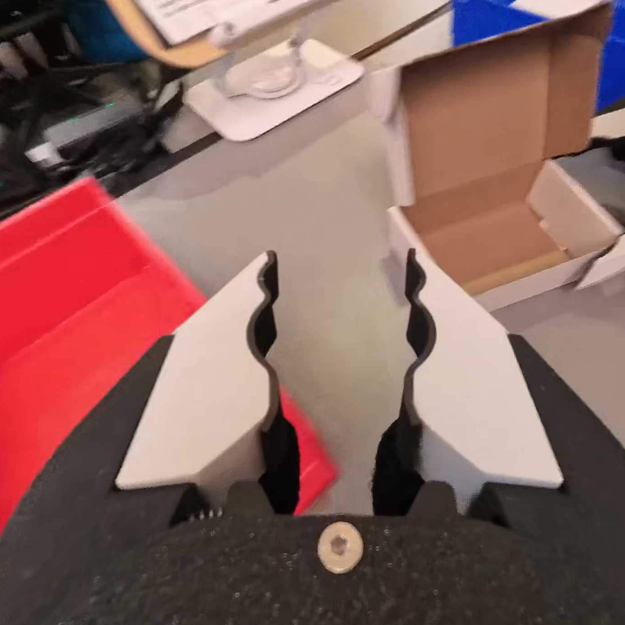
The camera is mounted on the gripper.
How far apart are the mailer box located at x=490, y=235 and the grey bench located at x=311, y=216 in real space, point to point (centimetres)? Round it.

18 cm

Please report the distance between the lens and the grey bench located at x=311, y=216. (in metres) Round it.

0.39 m

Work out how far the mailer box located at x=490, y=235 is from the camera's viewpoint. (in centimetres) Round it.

34 cm

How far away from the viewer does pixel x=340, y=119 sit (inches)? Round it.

18 in

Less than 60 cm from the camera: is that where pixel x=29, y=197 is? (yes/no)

yes

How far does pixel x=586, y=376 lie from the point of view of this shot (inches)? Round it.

11 in

